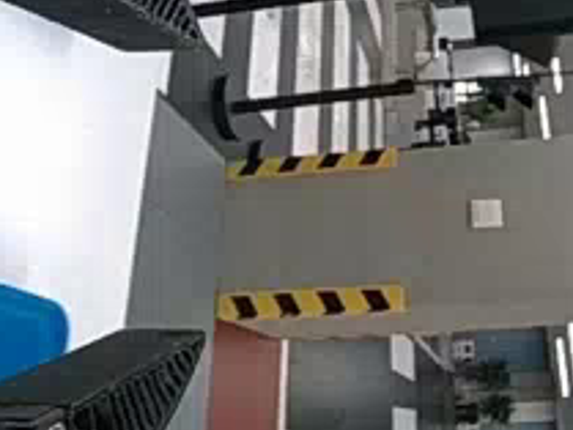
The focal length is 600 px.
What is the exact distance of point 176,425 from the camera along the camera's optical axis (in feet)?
7.299

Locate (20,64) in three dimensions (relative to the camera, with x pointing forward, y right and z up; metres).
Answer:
(0.566, -0.225, 0.132)

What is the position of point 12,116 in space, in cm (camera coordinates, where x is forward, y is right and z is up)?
(55.4, -22.5, 8.5)

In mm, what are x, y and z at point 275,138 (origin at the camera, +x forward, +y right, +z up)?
(3455, -45, 439)

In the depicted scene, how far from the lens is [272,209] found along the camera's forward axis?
2.646m

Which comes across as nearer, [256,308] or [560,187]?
[560,187]

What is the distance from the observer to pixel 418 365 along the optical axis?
7.940 m

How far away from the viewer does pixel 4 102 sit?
54.6cm

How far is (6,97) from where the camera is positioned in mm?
551

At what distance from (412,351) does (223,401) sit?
5.533 meters

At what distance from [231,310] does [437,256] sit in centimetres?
89.0

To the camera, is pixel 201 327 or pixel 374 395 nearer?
pixel 201 327

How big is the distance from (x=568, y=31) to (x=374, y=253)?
1.136 meters

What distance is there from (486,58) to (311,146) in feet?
19.970

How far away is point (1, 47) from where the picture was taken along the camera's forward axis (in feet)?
1.795

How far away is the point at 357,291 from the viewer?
240.0cm

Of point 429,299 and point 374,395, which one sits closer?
point 429,299

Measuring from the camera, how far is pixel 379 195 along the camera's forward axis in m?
2.496

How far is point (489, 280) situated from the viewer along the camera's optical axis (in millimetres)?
2233

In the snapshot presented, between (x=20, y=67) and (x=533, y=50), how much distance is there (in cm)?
187.4

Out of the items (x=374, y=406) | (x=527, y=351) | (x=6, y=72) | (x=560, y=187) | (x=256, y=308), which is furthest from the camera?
(x=527, y=351)

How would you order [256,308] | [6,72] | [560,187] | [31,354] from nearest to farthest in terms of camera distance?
[31,354], [6,72], [560,187], [256,308]

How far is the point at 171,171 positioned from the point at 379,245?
0.854 m
